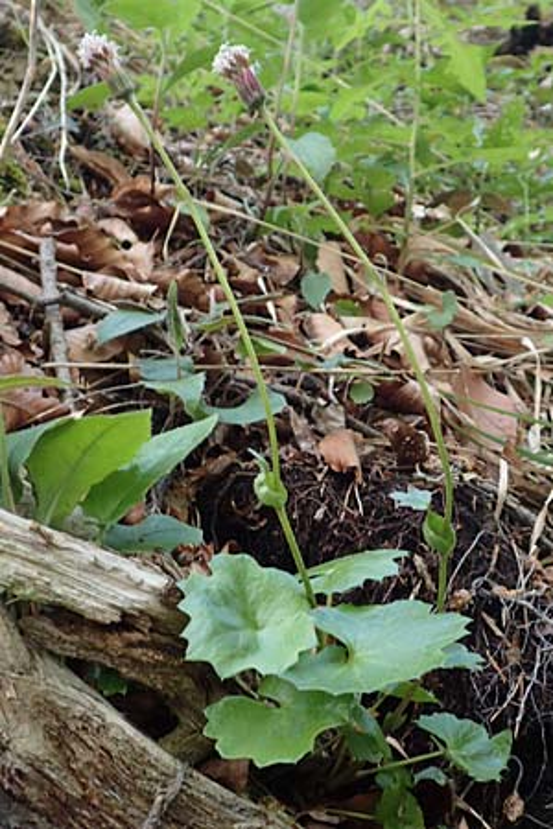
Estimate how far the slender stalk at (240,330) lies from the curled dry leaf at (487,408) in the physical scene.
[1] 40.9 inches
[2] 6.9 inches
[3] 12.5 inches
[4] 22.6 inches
[2] 6.9 inches
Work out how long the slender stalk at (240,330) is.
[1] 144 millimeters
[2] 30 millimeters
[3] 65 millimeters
[1] 144 millimeters
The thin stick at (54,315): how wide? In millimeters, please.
5 millimeters
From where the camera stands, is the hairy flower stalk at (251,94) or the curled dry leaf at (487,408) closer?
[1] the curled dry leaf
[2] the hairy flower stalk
[2] the hairy flower stalk
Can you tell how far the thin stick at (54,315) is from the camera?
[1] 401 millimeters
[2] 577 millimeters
[2] 577 millimeters
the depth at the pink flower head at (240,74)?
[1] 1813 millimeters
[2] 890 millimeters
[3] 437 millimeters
[3] 437 millimeters
